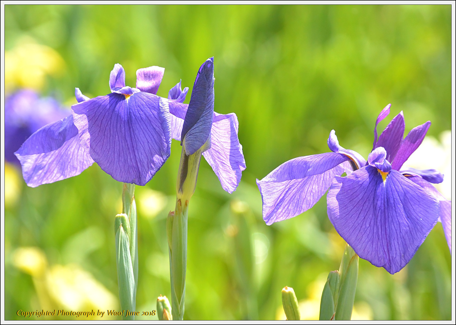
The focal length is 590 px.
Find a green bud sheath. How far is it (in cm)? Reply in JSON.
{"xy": [124, 265], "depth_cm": 37.8}
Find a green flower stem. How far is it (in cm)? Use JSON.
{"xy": [181, 229], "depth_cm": 37.9}
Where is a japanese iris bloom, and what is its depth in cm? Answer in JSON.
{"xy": [364, 194], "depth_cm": 34.9}
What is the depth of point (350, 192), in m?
0.349
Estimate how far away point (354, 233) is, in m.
0.337
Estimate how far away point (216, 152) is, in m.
0.375
